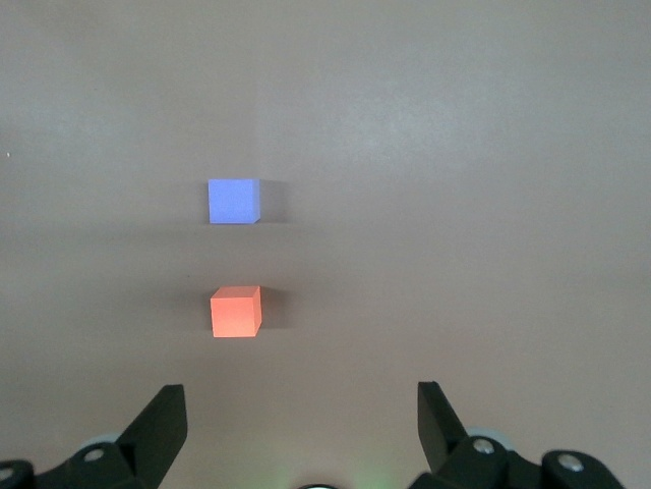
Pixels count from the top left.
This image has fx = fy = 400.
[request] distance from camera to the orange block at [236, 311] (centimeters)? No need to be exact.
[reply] 57cm
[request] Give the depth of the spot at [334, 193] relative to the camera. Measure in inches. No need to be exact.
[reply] 23in
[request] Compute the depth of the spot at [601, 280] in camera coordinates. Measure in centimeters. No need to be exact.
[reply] 62cm
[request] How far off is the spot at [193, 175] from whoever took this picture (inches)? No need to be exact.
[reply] 23in
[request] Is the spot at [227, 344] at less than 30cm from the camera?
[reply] no
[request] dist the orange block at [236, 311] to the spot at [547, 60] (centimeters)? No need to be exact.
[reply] 57cm
